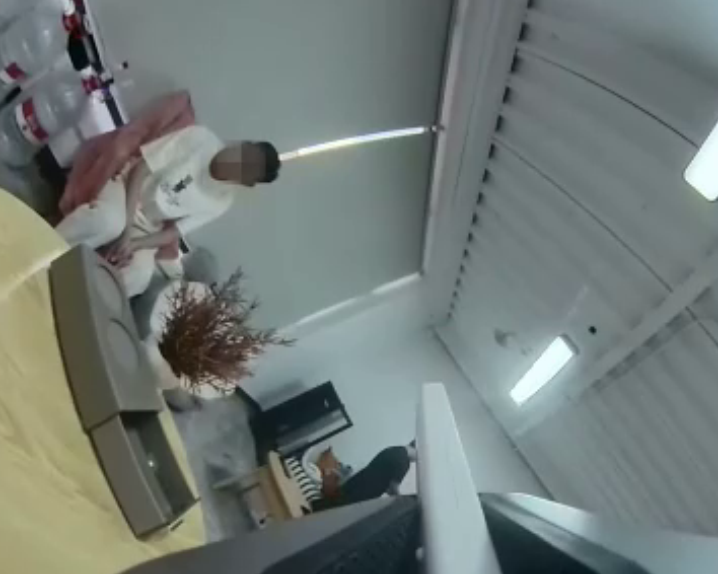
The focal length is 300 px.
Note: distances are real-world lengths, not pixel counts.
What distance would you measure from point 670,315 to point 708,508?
1.67 metres

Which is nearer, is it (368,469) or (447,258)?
(368,469)

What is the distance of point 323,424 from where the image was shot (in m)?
3.07

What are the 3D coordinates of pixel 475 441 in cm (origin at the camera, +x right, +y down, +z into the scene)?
(133.9, 184.6, 317.1)

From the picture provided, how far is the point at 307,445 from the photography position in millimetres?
2917

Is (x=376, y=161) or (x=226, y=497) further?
(x=376, y=161)

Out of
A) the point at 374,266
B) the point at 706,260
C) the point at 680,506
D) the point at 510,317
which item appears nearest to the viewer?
the point at 706,260

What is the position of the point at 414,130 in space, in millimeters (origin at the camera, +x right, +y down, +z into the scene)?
(398, -1285, 2431)

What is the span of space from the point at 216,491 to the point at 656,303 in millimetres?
3104

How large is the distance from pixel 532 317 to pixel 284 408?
2.80 metres

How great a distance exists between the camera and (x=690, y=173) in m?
0.79

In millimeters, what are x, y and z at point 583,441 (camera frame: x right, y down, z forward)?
(2128, 1468, 2184)

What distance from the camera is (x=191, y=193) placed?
4.615 ft

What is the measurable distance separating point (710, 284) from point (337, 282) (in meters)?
3.08

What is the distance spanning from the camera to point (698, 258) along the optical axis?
39.57 inches

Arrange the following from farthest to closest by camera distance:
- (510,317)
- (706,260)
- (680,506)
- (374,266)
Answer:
(374,266) → (510,317) → (680,506) → (706,260)

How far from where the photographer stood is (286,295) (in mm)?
3121

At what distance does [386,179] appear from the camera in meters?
2.67

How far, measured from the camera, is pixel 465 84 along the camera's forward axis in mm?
2063

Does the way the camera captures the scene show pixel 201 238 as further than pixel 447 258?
No

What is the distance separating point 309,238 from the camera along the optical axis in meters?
2.79

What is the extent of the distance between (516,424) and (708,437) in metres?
2.22

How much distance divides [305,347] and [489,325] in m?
2.13
